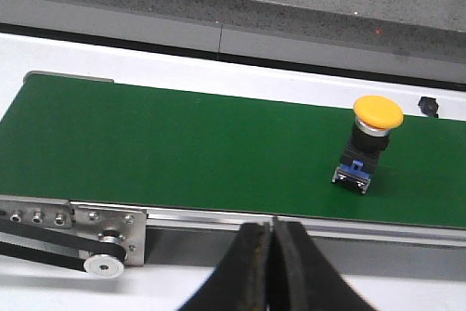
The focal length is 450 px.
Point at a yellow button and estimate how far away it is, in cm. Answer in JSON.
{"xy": [376, 111], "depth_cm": 34.6}
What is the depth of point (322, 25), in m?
0.60
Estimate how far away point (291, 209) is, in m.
0.35
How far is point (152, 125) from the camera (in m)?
0.40
